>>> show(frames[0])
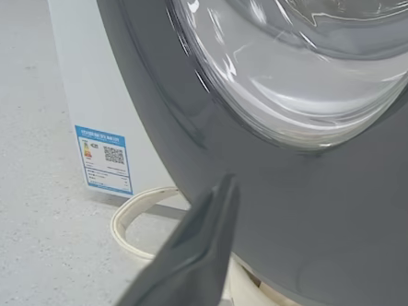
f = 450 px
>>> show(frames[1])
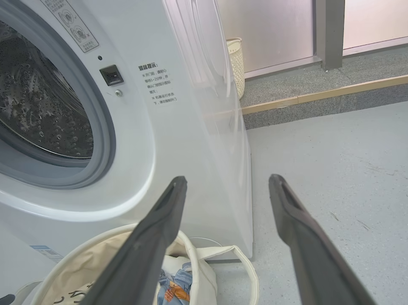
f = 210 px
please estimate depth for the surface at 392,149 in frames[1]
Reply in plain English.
Approximately 63.9 cm.
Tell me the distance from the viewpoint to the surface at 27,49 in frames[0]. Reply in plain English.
113.8 cm or so.
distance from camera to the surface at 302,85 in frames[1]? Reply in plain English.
94.6 cm.
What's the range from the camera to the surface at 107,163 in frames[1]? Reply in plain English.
About 37.5 cm.
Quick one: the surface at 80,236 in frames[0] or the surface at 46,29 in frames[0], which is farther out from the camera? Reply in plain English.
It would be the surface at 46,29 in frames[0].
